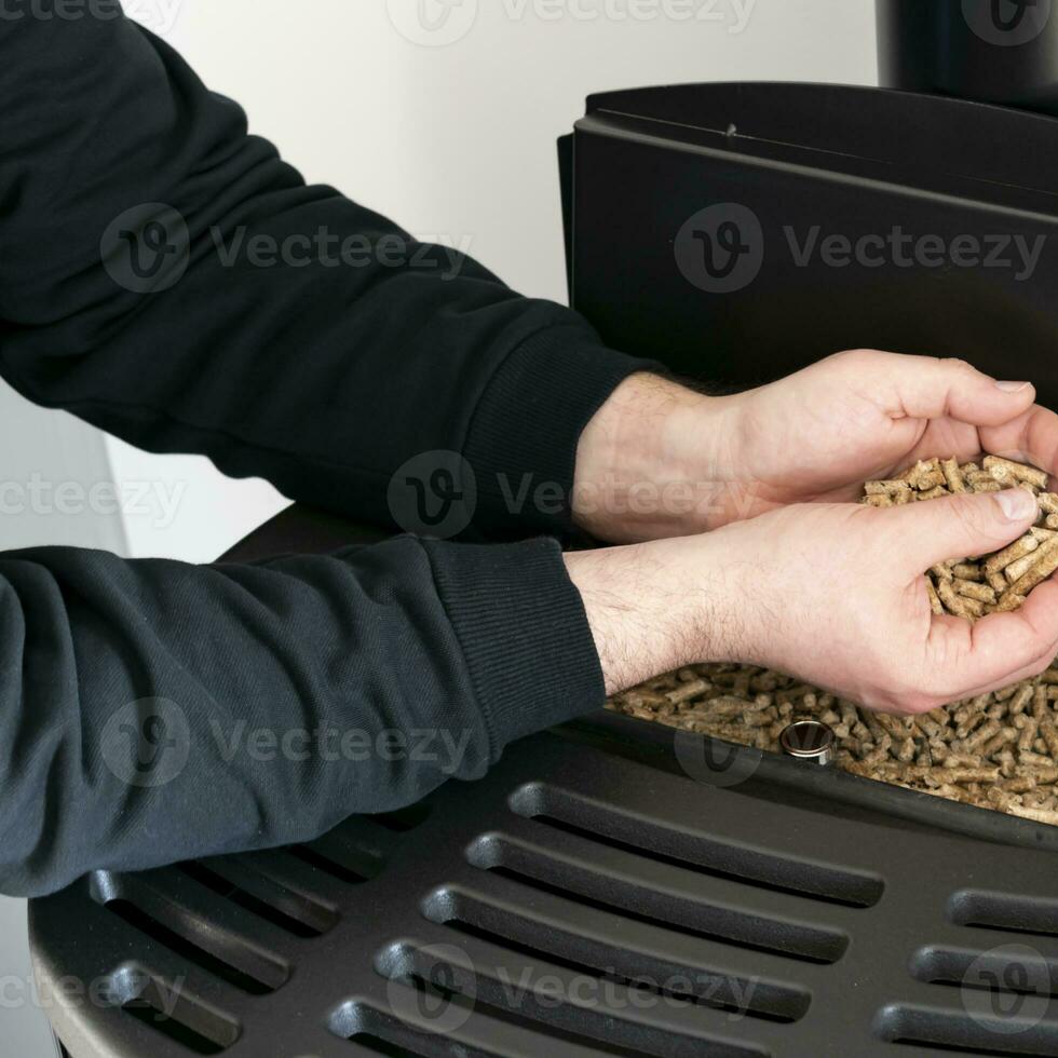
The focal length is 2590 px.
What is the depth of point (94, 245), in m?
1.061
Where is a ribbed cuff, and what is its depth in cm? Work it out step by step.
Position in the image: (540, 429)
Edges: (492, 538), (583, 328)
Apparent size = sqrt((583 - 492)^2 + (538 - 328)^2) = 229 px
Actual size: about 9.2 cm
Depth = focal length * actual size / apparent size = 2590 * 9.2 / 229 = 104.1 cm
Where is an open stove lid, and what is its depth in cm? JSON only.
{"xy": [1019, 287], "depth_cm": 96.3}
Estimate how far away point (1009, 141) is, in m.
0.975
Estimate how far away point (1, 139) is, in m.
1.037
